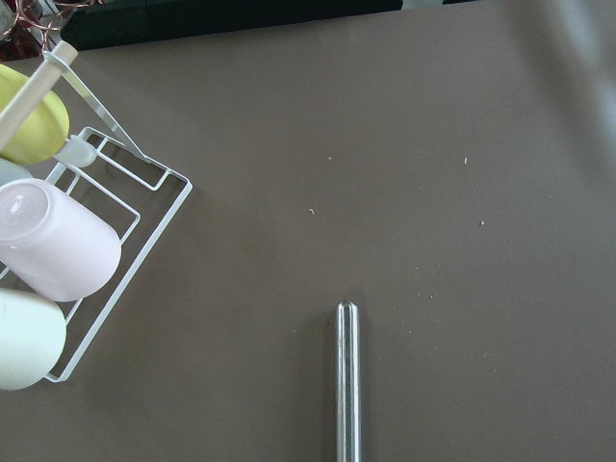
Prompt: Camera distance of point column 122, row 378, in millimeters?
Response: 419 millimeters

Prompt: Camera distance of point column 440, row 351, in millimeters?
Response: 432 millimeters

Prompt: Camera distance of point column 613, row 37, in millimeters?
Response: 531 millimeters

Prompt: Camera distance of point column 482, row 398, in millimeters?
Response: 421 millimeters

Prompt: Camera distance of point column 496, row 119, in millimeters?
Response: 499 millimeters

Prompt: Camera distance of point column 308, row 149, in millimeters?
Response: 485 millimeters

